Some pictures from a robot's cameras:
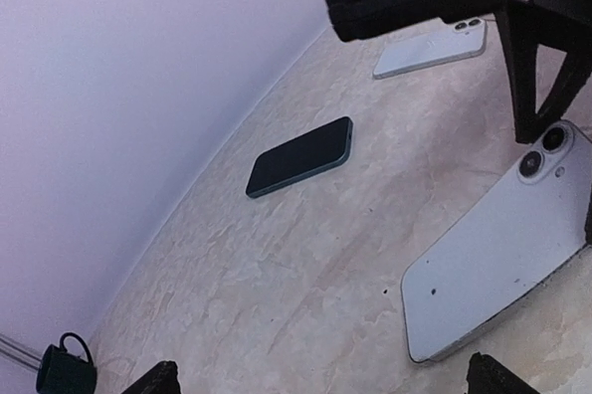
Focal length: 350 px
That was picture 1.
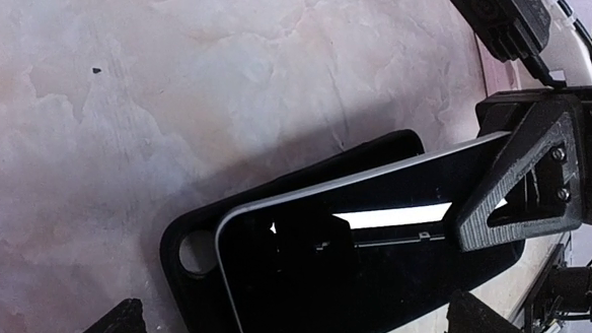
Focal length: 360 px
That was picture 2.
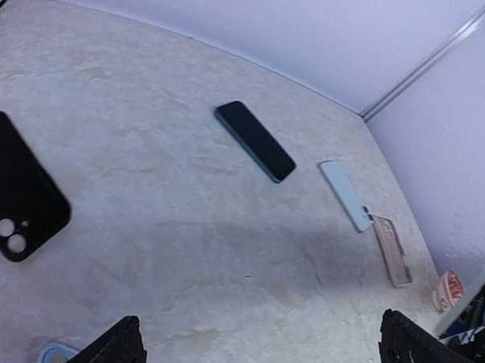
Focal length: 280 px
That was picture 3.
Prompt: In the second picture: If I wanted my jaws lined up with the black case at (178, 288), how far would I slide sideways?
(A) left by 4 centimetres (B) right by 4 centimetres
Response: A

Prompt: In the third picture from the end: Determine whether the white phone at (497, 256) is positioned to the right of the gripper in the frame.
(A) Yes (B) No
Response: A

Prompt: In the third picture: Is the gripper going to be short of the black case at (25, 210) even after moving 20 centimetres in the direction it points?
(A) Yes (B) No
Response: B

